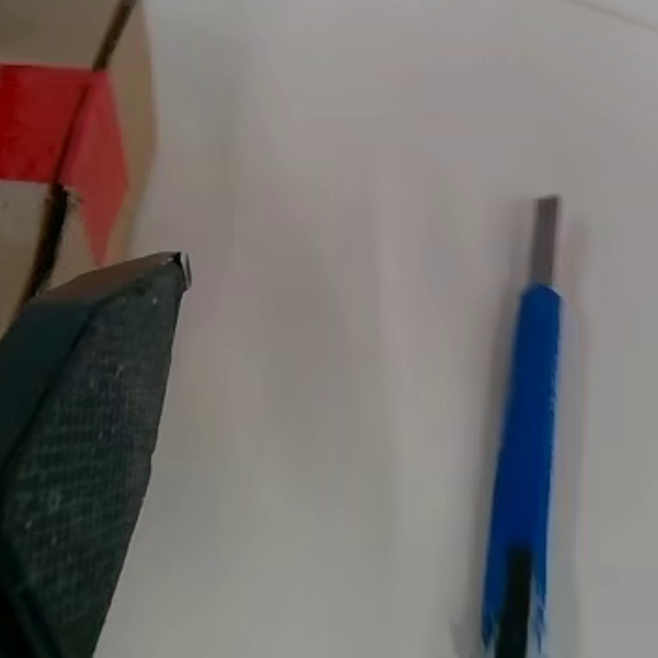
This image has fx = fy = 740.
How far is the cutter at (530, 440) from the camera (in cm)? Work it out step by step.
True span ≈ 1.5 cm
Opposite edges: (499, 438), (555, 442)
Span in the image = √((555 - 499)² + (442 - 438)²) = 56 px
Depth = focal length × true span / span in the image = 740 × 1.5 / 56 = 19.8 cm
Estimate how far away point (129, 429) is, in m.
0.080
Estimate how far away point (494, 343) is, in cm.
23.7
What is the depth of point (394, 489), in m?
0.201
